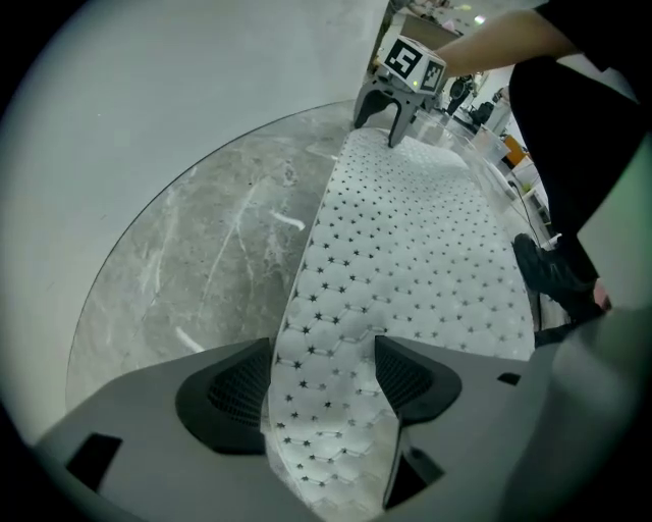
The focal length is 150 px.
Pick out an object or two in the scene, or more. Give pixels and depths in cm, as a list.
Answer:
- mat (409, 223): 16.6 cm

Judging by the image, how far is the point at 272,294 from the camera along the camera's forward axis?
11.6 cm

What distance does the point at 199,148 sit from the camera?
0.15 metres

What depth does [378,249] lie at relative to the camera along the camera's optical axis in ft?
0.48

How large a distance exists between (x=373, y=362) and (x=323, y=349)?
0.143 feet

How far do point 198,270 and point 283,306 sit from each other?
0.08 meters

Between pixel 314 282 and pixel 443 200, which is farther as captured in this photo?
pixel 443 200

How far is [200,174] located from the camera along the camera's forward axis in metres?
0.15

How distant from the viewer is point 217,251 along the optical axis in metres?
0.12

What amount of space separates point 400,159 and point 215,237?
1.008ft

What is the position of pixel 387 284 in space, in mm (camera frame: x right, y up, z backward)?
(54, -21, -129)

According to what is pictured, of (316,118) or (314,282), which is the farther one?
(316,118)

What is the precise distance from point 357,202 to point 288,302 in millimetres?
128

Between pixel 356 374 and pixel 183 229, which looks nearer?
pixel 356 374

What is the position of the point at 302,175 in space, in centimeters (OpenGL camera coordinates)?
(-2.9, 10.4, -17.4)

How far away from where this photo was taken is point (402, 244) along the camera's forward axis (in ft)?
0.50

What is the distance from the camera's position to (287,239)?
0.14 m

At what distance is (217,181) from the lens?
6.00 inches
